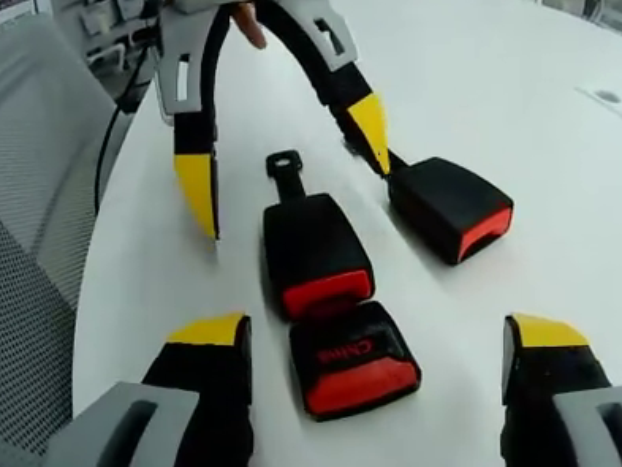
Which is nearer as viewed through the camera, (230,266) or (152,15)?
(230,266)

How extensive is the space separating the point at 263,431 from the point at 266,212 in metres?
0.124

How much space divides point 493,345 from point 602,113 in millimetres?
349

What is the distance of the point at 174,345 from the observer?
0.305ft

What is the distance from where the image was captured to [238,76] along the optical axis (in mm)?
438

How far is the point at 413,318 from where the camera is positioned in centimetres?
16.6

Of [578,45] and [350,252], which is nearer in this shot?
[350,252]

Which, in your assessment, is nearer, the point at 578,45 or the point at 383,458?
the point at 383,458

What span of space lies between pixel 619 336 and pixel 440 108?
27.3 centimetres

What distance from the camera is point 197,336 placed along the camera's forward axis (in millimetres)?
99

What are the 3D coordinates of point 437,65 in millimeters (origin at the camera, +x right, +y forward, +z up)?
(170, 393, 228)

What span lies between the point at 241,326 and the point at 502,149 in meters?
0.257

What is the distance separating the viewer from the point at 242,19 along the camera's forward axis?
7.60 inches

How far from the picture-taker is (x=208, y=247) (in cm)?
22.1

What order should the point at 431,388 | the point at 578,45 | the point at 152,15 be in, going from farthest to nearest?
the point at 152,15 → the point at 578,45 → the point at 431,388

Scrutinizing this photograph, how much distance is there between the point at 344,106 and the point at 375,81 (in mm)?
227

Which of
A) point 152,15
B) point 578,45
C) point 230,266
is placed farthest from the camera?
point 152,15

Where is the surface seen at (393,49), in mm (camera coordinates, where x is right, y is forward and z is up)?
(122, 450, 282)

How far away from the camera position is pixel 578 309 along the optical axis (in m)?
0.143

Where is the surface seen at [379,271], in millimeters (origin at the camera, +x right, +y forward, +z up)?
(38, 190, -22)

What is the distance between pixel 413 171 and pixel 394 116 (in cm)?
12.7

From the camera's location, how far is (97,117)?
1.095 feet

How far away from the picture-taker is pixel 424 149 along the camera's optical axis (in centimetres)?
26.3
